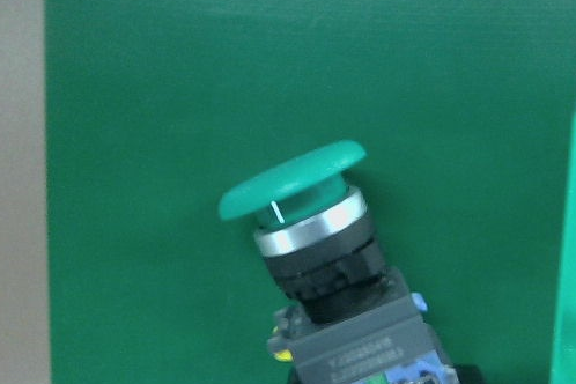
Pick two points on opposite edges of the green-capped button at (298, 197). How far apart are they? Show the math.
Physical size ~ 1.5 cm
Edges: (283, 164), (307, 217)
Apparent size = sqrt((307 - 283)**2 + (217 - 164)**2) = 58 px
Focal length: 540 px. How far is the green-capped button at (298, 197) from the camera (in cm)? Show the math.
Distance from the camera = focal length * physical size / apparent size = 540 * 1.5 / 58 = 14.0 cm
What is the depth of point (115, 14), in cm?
14.4
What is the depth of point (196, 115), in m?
0.149
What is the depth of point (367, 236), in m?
0.134
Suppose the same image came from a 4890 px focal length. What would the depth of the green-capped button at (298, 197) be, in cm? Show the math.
Distance from the camera = focal length * physical size / apparent size = 4890 * 1.5 / 58 = 126.5 cm
